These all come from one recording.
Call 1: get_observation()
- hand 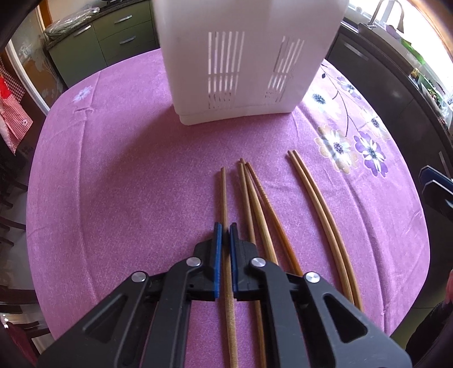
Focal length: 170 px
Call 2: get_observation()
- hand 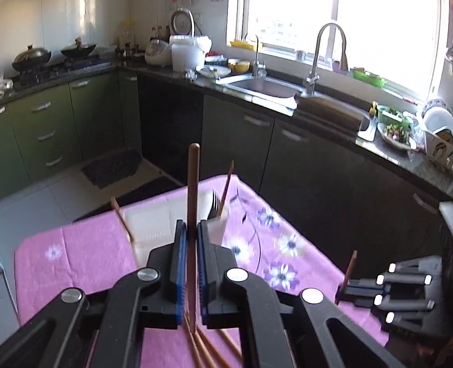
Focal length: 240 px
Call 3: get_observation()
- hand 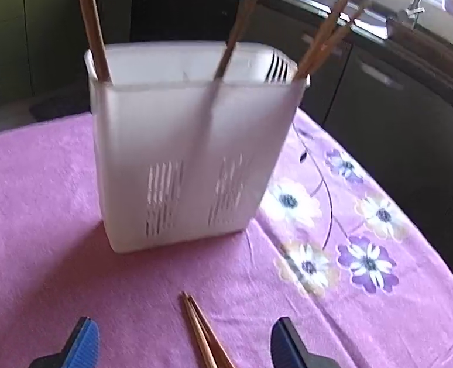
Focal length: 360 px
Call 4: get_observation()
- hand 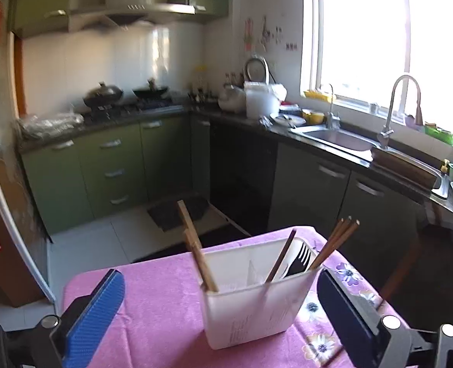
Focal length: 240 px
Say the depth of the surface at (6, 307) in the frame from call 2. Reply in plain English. It's about 72.9 centimetres away.
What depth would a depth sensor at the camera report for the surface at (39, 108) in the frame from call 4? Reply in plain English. Its depth is about 142.9 centimetres.
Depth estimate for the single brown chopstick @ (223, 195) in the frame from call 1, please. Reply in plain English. It's roughly 13.9 centimetres from the lens.
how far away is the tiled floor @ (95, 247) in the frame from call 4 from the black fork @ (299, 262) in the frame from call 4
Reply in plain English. Estimated: 159.7 centimetres.
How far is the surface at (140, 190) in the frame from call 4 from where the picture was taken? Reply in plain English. About 177.3 centimetres.
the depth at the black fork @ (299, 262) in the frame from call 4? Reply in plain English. The depth is 28.7 centimetres.
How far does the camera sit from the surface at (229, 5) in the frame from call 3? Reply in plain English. Roughly 107.0 centimetres.
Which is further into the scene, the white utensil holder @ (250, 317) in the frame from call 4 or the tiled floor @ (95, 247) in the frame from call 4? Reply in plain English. The tiled floor sits farther back.
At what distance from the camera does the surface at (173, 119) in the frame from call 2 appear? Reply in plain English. Its depth is about 137.6 centimetres.
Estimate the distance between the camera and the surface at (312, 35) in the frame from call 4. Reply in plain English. 141.2 centimetres from the camera.
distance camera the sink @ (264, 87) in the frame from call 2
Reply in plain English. I'd say 134.2 centimetres.
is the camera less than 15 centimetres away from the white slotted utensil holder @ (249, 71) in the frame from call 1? yes
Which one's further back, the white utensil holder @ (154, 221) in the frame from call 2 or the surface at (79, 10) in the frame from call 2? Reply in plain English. The surface at (79, 10) in the frame from call 2.
